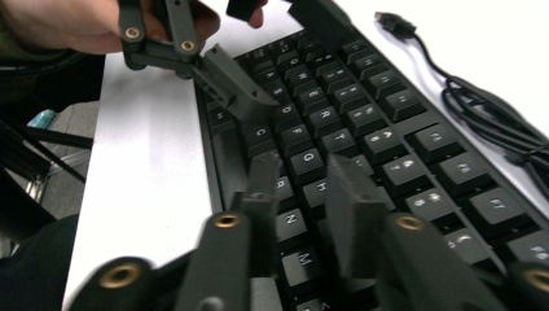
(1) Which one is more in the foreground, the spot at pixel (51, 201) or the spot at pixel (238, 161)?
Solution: spot at pixel (238, 161)
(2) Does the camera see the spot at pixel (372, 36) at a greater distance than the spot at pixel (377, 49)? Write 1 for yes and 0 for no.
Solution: 1
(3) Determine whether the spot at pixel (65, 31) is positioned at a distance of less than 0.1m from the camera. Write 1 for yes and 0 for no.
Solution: 0
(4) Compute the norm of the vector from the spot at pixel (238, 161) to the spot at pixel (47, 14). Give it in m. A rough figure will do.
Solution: 0.16
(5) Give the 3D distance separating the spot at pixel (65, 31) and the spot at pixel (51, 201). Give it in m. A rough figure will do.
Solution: 1.31
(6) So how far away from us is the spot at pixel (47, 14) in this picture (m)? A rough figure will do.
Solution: 0.18
